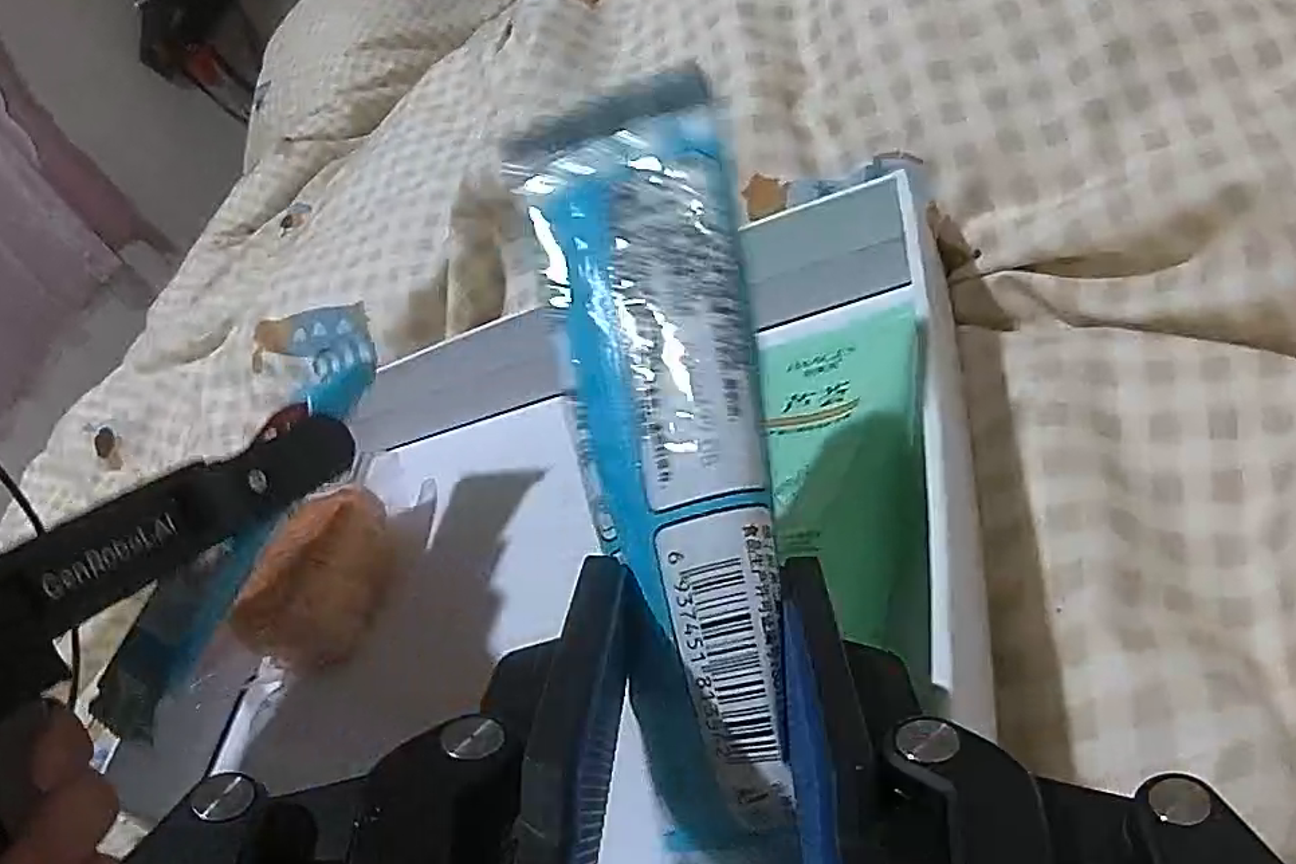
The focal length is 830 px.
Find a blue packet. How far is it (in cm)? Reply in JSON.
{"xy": [624, 187], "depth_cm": 10.0}
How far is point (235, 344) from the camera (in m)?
0.37
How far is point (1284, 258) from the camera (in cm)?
15.6
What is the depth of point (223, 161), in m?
1.73
